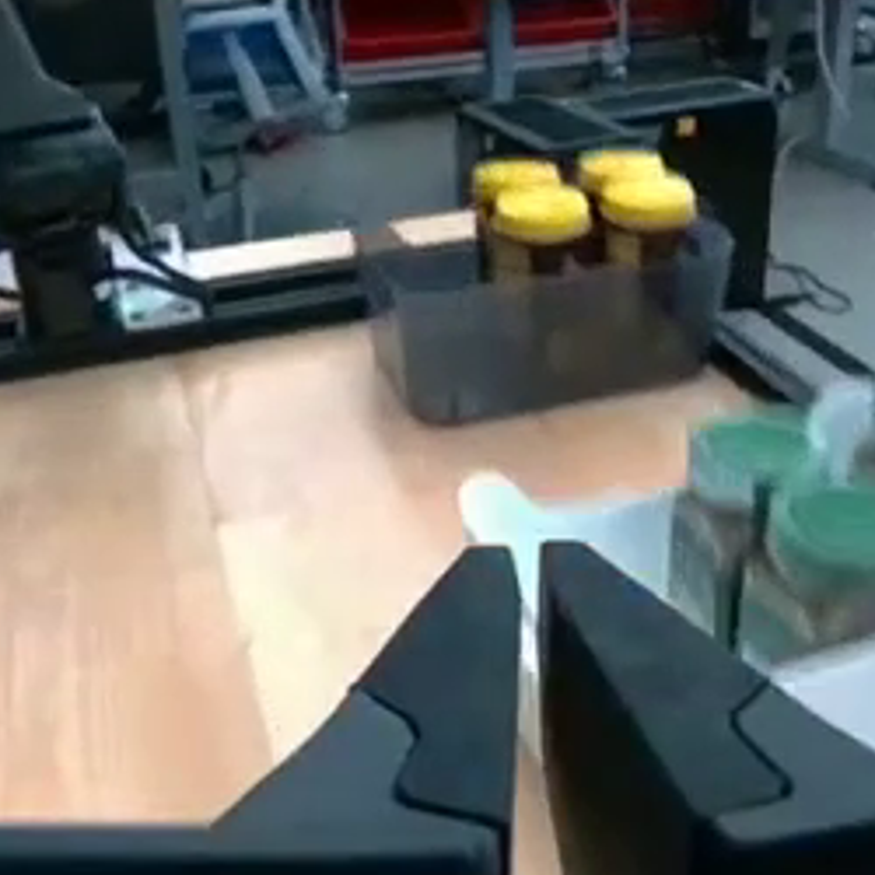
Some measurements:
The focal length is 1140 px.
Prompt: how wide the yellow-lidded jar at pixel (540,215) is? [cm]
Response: 5 centimetres.

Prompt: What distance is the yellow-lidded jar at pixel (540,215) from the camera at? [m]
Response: 0.59 metres.

